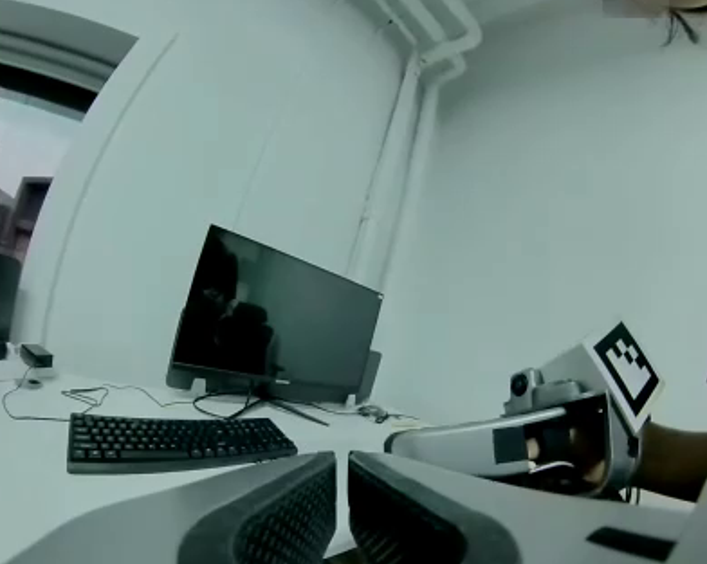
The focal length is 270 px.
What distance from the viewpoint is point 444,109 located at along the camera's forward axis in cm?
160.3

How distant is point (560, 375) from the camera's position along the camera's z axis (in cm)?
17.2

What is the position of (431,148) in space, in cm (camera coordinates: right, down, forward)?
(47.0, -80.7, 156.0)

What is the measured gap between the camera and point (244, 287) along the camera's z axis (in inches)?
26.95

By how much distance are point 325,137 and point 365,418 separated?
1.179 meters

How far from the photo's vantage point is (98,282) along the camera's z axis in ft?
1.970

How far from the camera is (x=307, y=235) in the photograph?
108.4cm

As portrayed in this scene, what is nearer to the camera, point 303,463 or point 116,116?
point 303,463

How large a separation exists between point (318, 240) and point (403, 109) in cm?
94.2

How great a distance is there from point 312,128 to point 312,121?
35 mm

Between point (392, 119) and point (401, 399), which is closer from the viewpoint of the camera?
point (401, 399)

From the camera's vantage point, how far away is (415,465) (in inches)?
3.37

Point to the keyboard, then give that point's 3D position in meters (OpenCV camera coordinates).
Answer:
[181,442], at (-0.310, 0.283, 0.385)

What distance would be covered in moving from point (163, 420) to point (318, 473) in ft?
1.725

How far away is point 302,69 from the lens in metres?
1.051

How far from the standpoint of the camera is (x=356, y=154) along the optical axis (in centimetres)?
125.7

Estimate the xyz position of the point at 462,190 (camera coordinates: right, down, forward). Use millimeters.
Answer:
(560, -481, 1351)

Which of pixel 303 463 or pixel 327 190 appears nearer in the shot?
pixel 303 463
